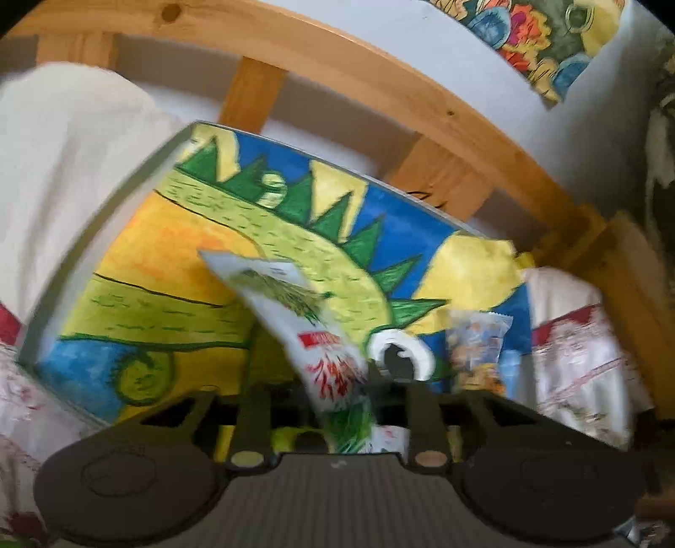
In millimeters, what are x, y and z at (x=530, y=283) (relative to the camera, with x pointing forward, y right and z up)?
(301, 211, 11)

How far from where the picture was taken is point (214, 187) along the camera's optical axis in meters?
0.235

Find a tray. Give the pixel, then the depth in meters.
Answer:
[105, 219], 0.166 meters

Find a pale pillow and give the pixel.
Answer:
(71, 168)

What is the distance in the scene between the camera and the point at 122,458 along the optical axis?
5.0 centimetres

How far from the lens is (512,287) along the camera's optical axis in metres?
0.273

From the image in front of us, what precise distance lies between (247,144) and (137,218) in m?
0.115

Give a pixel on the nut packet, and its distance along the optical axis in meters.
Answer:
(476, 350), 0.215 meters

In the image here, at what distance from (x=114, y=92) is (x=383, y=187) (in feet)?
0.877

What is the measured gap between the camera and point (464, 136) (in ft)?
0.886

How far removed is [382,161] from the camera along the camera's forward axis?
1.008 feet

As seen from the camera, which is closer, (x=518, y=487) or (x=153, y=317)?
(x=518, y=487)

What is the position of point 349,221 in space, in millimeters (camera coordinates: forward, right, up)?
(266, 8, 62)

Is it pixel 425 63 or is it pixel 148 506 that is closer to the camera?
pixel 148 506

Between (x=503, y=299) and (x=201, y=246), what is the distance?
0.876 feet

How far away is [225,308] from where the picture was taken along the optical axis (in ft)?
0.635

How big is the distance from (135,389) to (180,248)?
0.341ft

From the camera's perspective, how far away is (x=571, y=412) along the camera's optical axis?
21.9cm

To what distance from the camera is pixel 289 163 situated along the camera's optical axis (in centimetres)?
25.6

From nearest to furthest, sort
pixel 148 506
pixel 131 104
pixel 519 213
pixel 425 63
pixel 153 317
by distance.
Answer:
pixel 148 506 → pixel 153 317 → pixel 131 104 → pixel 425 63 → pixel 519 213
